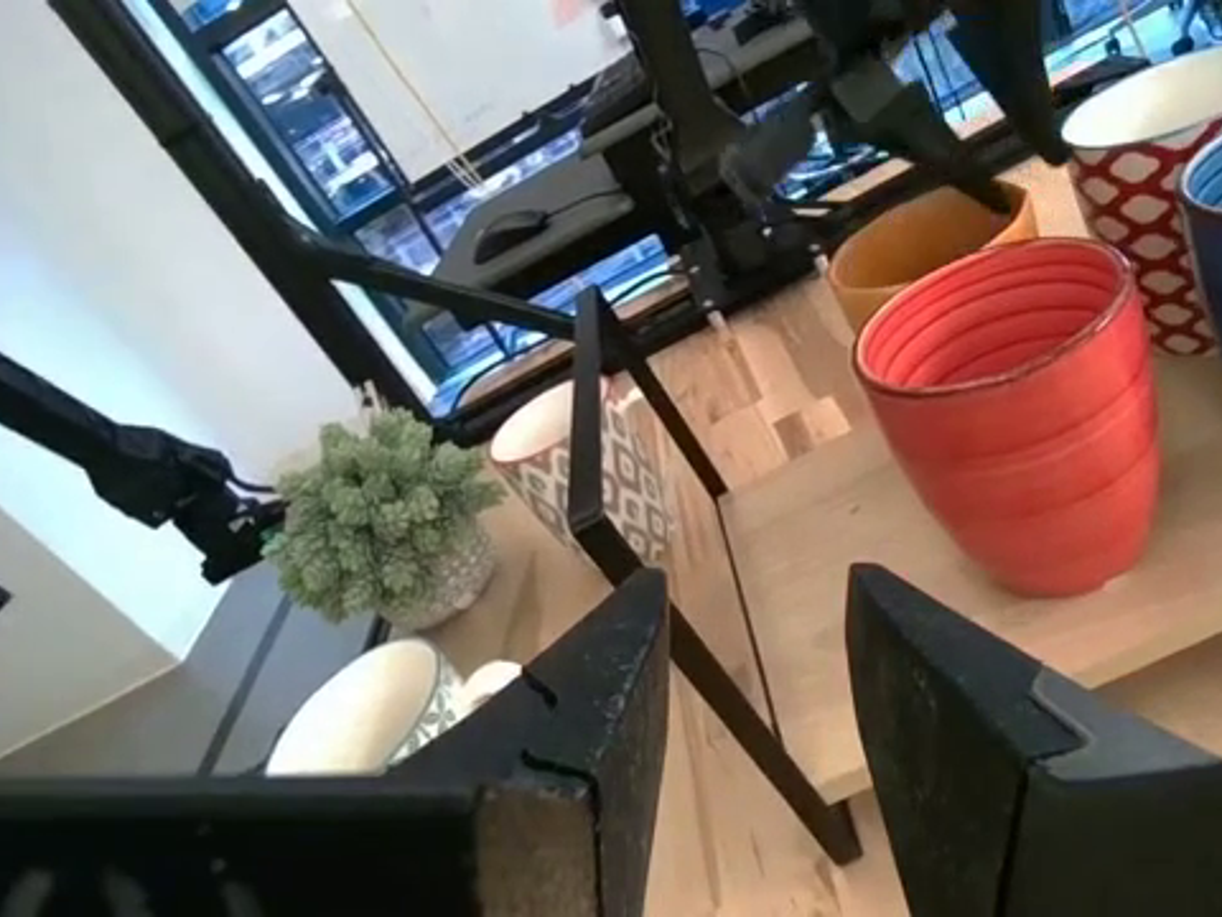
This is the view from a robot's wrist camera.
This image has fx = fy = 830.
Question: Which way should the camera turn, right or left, for the red mug seen at (1011,393) to leave the frame before whatever is at the centre of the current view does?
Answer: Left

Question: Suppose the red mug seen at (1011,393) were placed in the green spiky plant ball seen at (390,497)'s spot. Would it appear smaller in the camera image than it does now?
Answer: Yes

Question: If the arm swaps the places of the green spiky plant ball seen at (390,497) and the red mug seen at (1011,393), which way does the red mug seen at (1011,393) travel in the image, left or right?
Answer: Left

